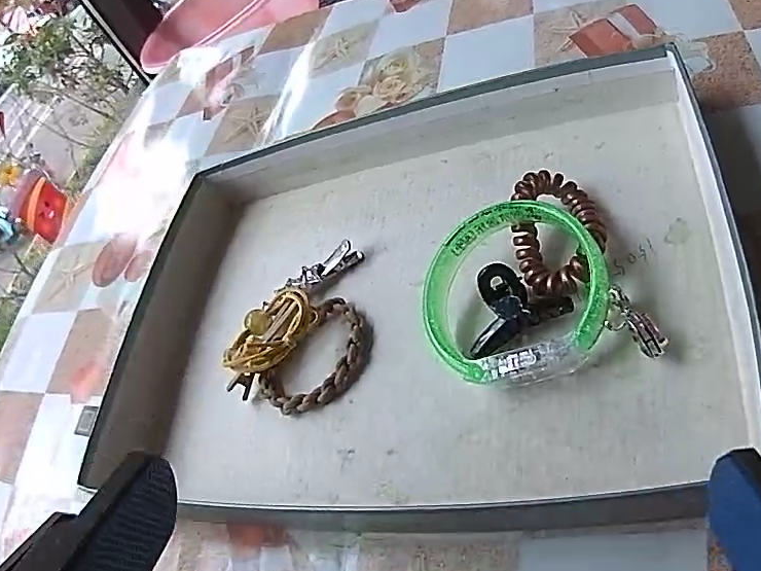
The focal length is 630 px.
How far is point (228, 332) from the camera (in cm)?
32.6
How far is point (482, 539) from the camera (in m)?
0.213
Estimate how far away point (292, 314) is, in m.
0.289
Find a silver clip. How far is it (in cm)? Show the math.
Position in the image: (345, 258)
Edges: (297, 288), (355, 250)
Span in the image = sqrt((355 - 297)**2 + (288 - 250)**2) = 69 px
True span ~ 3.4 cm
Distance from the camera = focal length * true span / span in the image = 630 * 3.4 / 69 = 31.0 cm
